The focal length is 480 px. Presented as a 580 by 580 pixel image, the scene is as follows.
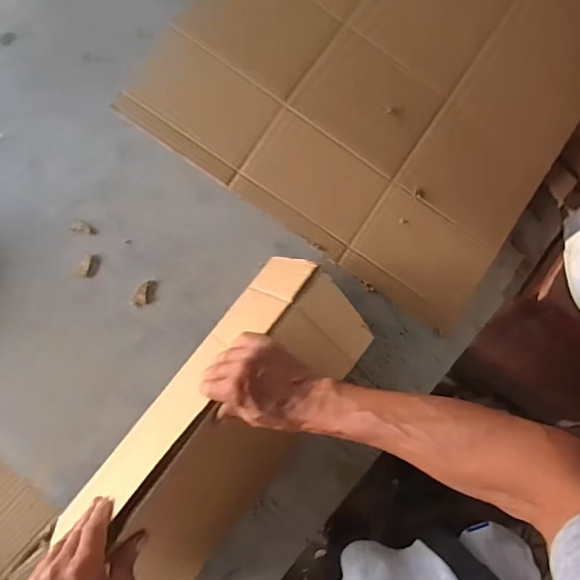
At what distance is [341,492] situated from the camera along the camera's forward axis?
0.666 metres

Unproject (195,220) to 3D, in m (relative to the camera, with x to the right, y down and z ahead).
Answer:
(-0.123, -0.092, 0.764)

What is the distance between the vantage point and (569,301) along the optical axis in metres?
0.641

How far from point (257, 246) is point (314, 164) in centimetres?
15.2

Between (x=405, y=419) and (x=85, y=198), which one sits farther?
(x=85, y=198)

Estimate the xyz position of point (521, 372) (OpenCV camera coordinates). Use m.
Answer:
(0.512, 0.182, 0.942)

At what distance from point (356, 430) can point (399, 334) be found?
12.21 inches

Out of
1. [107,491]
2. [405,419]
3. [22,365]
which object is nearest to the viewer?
[405,419]

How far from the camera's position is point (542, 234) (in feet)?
2.415

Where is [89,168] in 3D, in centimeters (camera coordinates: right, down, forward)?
(-26.9, -16.3, 79.8)

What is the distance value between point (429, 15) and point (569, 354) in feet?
1.855

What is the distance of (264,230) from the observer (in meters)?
0.751

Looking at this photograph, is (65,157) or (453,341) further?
(65,157)

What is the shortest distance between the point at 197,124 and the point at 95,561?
57.9 centimetres

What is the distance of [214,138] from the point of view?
2.521 feet

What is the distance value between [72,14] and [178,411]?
60.1 centimetres

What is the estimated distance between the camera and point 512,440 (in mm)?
329

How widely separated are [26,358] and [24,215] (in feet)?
0.671

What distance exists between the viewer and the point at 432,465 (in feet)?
1.235

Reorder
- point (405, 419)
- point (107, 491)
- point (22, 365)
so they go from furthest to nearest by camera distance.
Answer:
point (22, 365)
point (107, 491)
point (405, 419)

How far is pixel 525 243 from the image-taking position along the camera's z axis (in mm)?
725

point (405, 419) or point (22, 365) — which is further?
point (22, 365)

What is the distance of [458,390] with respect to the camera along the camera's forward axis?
1294mm
